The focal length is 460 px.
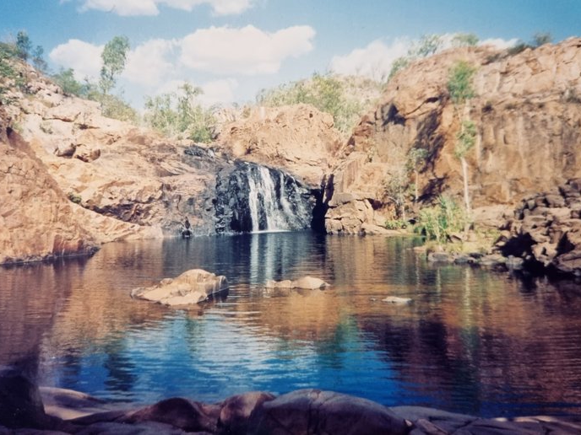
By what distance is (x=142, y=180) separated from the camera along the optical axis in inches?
2843

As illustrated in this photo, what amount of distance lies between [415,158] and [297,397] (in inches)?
2861

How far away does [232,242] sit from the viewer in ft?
199

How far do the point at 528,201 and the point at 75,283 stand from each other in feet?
125

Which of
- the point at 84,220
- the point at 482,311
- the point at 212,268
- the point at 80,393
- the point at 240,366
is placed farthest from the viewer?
the point at 84,220

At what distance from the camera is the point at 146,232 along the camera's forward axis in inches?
2714

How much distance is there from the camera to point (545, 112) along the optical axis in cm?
6524

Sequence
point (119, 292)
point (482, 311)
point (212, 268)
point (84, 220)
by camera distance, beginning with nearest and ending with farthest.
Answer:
point (482, 311) < point (119, 292) < point (212, 268) < point (84, 220)

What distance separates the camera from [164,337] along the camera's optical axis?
1762cm

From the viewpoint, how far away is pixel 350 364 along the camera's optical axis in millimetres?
14361

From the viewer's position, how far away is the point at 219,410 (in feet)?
30.7

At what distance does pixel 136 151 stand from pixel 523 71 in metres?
63.5

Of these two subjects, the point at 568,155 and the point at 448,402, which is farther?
the point at 568,155

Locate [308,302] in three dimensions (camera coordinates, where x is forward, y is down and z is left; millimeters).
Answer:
(23904, 4373, -928)

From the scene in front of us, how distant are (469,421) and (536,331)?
1104 cm

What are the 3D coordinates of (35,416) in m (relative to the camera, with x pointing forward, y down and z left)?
(8.03, 3.50, 4.48)

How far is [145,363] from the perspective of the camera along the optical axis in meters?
14.6

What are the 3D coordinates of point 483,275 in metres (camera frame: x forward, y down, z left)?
(32.15, 3.97, -13.24)

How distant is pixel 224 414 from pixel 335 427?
93.0 inches

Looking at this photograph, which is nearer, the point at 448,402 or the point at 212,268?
the point at 448,402

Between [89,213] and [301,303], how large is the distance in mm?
48404

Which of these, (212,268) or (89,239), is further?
(89,239)

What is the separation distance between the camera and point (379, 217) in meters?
77.6
